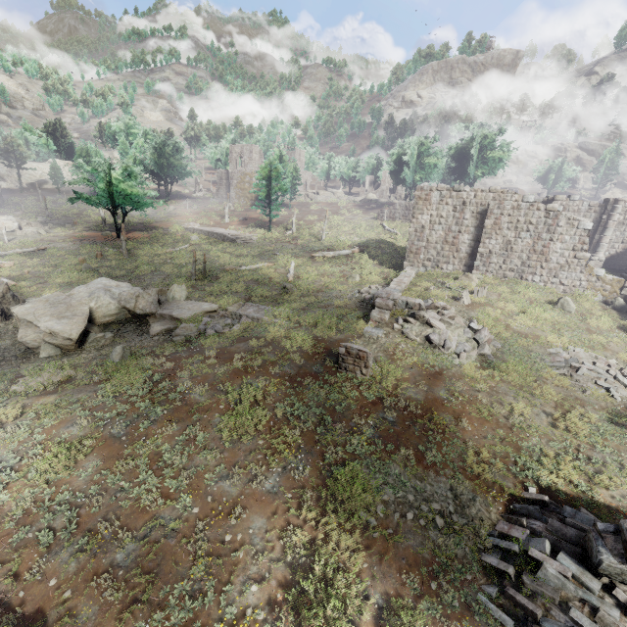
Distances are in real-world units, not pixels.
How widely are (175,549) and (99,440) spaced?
411 cm

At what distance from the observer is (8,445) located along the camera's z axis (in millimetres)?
8844

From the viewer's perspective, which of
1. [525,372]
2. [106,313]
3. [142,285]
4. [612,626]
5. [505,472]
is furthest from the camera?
[142,285]

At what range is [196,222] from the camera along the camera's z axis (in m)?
51.8

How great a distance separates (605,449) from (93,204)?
5068 cm

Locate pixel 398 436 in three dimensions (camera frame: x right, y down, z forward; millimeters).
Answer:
(2758, 4002, 10203)

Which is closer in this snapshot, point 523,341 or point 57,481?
point 57,481

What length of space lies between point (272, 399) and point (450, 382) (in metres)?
7.12

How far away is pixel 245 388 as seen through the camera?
36.7ft

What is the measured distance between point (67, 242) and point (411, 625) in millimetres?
47699

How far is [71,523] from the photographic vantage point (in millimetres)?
7426

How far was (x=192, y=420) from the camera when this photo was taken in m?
10.2

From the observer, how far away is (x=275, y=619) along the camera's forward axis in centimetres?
615

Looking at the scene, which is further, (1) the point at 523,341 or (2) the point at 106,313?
(2) the point at 106,313

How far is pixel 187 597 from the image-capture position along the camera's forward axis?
6309 millimetres

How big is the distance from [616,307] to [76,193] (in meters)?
53.9

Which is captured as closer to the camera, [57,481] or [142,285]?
[57,481]

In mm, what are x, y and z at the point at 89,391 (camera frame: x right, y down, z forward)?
(-7983, 2777, 11180)

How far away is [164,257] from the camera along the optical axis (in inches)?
1293

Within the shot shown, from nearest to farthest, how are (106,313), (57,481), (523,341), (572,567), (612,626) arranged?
(612,626) < (572,567) < (57,481) < (523,341) < (106,313)

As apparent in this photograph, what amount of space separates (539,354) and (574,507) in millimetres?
7884

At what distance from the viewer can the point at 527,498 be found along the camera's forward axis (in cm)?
870

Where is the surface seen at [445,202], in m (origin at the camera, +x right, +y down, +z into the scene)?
(9.69, -8.17, 23.05)
